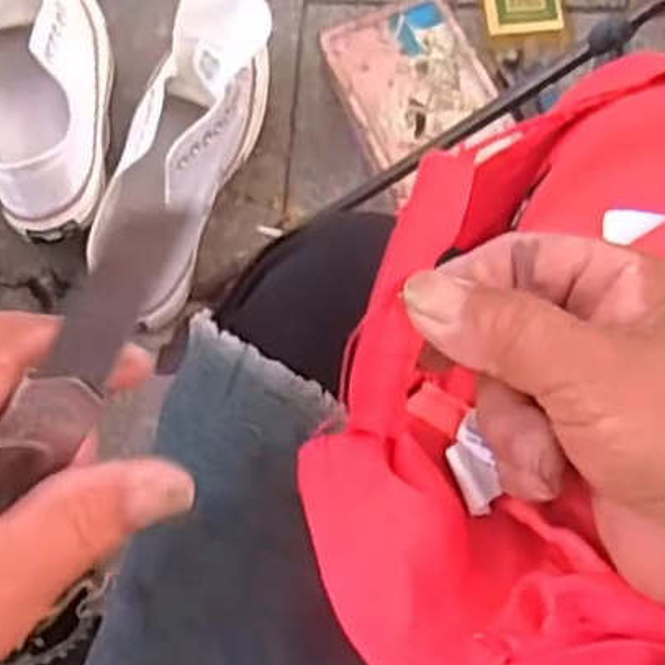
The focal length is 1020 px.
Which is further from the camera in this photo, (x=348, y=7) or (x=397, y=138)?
(x=348, y=7)

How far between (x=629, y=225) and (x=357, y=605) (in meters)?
0.153

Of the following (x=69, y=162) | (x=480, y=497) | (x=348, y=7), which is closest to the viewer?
(x=480, y=497)

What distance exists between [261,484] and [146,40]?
660 mm

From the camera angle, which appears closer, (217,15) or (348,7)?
(217,15)

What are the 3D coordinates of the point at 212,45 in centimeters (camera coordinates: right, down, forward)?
(-9.4, -22.5, 79.8)

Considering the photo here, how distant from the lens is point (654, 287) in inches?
10.17

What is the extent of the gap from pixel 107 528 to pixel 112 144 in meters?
0.632

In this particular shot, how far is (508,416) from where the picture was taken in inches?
10.84

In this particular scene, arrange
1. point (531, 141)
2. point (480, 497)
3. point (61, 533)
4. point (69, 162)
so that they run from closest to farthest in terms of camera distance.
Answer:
point (61, 533) → point (480, 497) → point (531, 141) → point (69, 162)

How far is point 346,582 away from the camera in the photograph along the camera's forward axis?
27.0 centimetres

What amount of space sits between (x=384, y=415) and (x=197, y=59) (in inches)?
22.95

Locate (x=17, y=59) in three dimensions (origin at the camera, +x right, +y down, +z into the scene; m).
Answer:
(-0.253, -0.219, 0.828)

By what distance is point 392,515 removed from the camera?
0.915ft

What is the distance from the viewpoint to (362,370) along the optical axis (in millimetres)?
281

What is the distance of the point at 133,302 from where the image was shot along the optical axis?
0.235 metres

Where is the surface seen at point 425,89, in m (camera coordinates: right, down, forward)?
(0.075, -0.196, 0.818)

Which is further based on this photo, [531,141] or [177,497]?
[531,141]

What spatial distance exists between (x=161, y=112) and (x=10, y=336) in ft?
1.898

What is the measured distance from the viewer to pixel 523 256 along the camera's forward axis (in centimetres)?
27.4

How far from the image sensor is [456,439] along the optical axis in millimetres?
304

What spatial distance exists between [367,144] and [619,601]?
0.582 m

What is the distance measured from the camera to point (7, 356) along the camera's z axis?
0.812 feet
